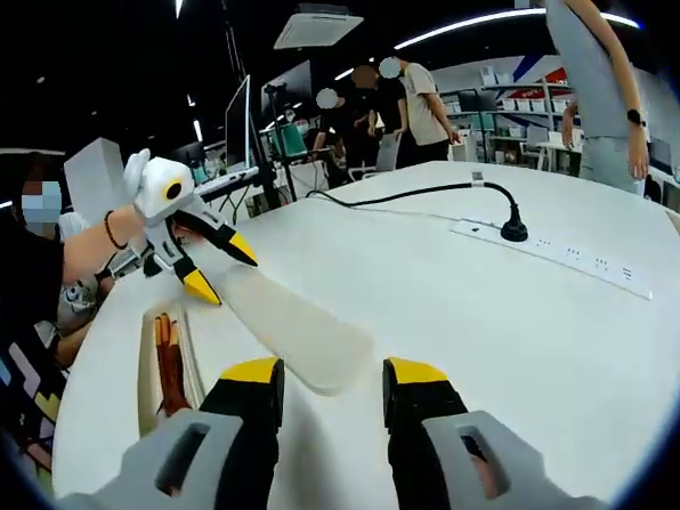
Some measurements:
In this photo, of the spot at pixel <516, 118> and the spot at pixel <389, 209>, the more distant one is the spot at pixel <516, 118>.
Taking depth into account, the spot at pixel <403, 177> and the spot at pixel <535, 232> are 0.495 m apart.
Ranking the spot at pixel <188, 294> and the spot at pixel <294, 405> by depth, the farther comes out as the spot at pixel <188, 294>.
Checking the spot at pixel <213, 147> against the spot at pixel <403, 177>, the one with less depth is the spot at pixel <403, 177>.
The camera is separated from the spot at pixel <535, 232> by 0.238 m.
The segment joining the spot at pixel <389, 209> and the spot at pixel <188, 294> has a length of 0.357 m.
